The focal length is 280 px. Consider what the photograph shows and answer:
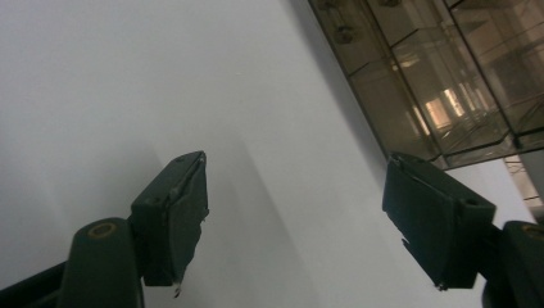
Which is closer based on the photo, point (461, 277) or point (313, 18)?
point (461, 277)

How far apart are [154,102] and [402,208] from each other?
0.362 ft

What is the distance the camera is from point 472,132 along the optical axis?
0.152 meters

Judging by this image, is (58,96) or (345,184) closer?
(58,96)

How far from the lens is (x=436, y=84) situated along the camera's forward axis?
0.156 metres

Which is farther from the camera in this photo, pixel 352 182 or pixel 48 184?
pixel 352 182

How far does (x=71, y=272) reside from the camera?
0.167ft

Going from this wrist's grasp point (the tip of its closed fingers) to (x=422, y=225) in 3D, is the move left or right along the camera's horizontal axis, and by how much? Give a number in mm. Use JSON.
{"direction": "right", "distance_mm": 34}

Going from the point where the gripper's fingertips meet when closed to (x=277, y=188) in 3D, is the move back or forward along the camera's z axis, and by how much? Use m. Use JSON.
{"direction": "forward", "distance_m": 0.036}

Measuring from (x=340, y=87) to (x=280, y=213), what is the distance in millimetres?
102

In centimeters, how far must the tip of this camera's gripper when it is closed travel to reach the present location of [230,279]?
5.6

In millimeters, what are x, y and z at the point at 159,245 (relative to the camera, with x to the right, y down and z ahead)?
(-26, 22, 66)

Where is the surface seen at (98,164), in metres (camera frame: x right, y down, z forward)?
(-0.068, 0.004, 0.109)

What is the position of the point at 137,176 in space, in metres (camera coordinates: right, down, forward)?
(-0.055, 0.009, 0.115)

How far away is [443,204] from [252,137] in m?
0.096

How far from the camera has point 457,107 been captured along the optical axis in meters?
0.152

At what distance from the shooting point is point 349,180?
177 mm

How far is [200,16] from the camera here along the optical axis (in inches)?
5.94

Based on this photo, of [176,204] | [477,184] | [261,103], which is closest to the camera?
[176,204]

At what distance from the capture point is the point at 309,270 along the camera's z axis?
0.478ft

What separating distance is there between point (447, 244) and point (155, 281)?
0.074m

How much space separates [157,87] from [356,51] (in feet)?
0.420

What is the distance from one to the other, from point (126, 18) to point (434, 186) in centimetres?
14.4

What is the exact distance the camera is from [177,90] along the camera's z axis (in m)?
0.133

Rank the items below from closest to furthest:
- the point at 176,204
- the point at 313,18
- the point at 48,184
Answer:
1. the point at 176,204
2. the point at 48,184
3. the point at 313,18

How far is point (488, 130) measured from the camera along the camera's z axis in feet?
0.481

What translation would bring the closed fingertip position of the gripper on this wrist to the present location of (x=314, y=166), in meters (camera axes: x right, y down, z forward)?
(0.017, -0.001, 0.053)
